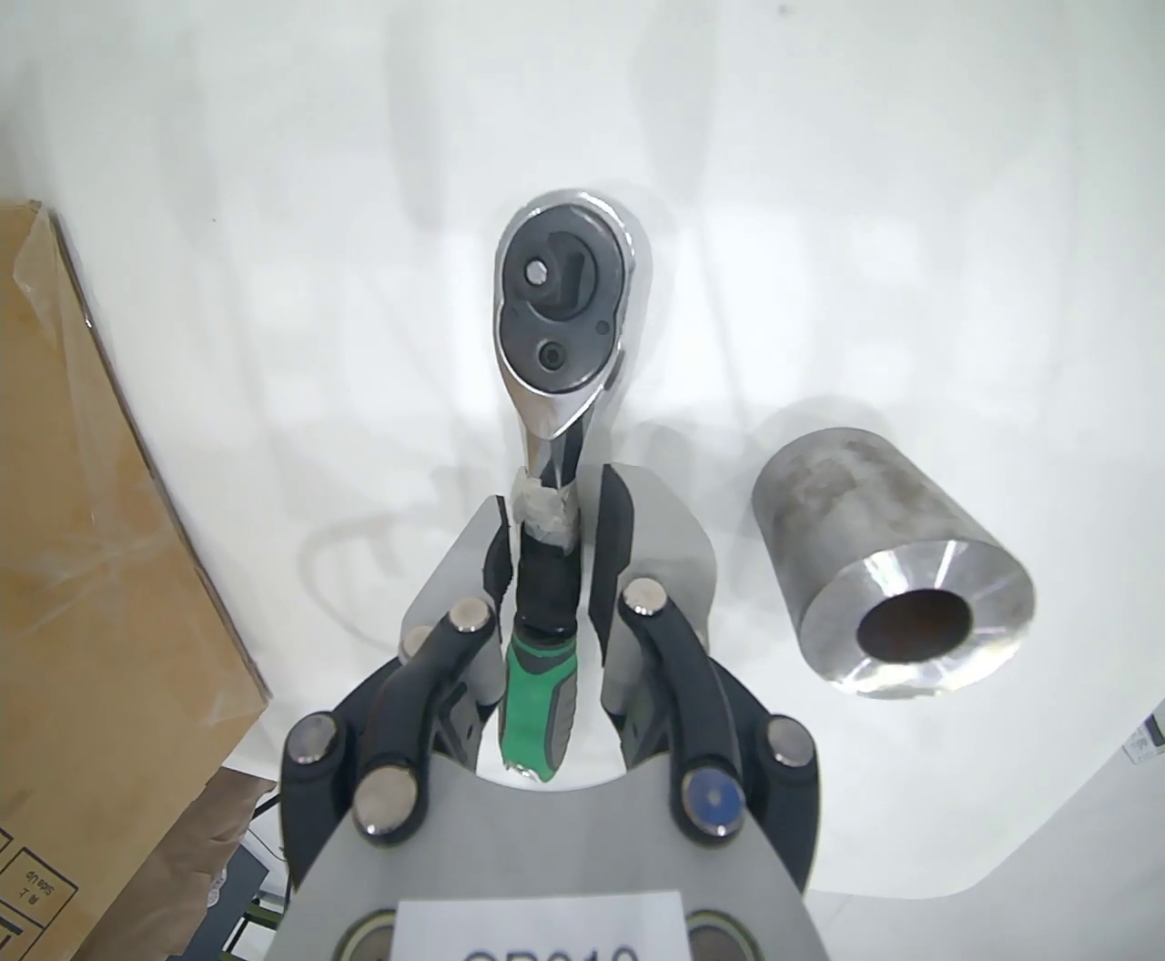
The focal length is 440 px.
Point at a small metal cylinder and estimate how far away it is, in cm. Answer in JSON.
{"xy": [928, 585], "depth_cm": 7.1}
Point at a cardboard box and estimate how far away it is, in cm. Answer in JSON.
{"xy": [131, 685], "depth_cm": 15.6}
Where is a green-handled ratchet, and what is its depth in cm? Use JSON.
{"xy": [564, 268], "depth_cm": 7.9}
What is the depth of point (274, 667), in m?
0.209
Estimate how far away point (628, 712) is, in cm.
8.5
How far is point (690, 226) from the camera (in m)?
0.092
